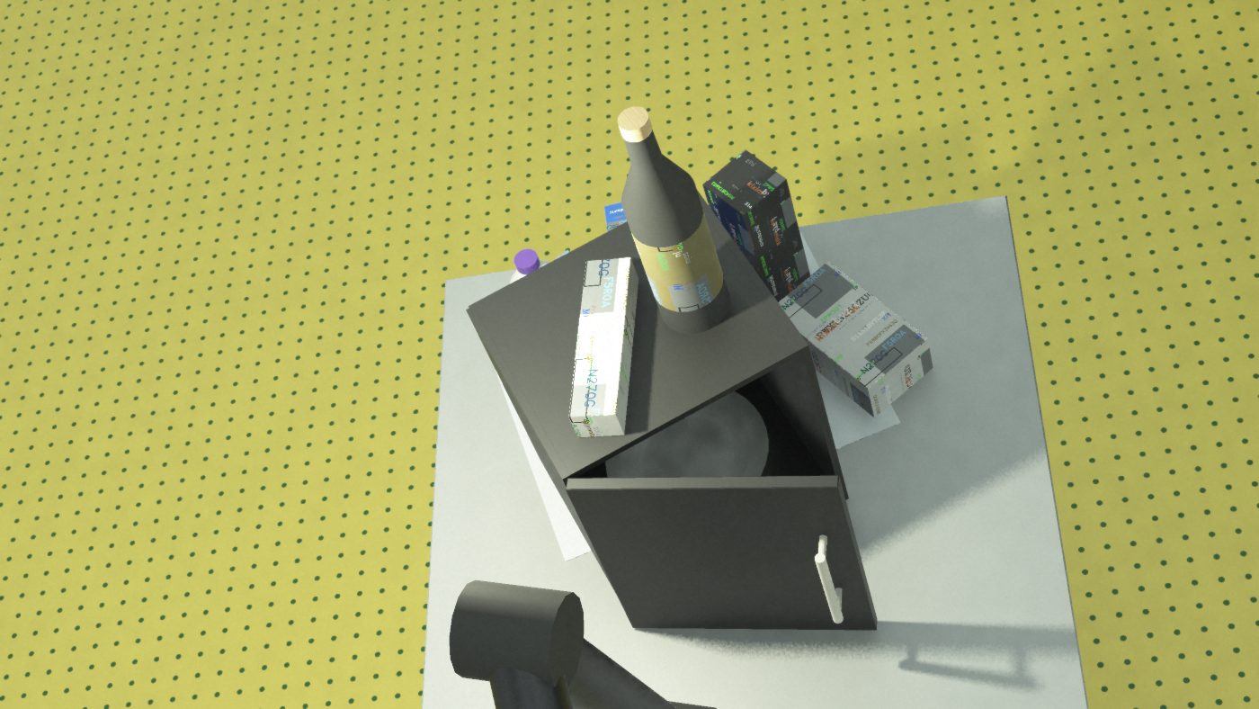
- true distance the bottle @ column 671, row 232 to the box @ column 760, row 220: 0.41 m.
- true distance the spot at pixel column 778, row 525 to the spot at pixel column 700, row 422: 0.39 m.
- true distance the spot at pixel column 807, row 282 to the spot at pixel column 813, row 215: 0.98 m.
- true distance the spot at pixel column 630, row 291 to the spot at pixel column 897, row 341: 0.39 m.
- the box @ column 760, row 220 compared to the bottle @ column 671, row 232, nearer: The bottle.
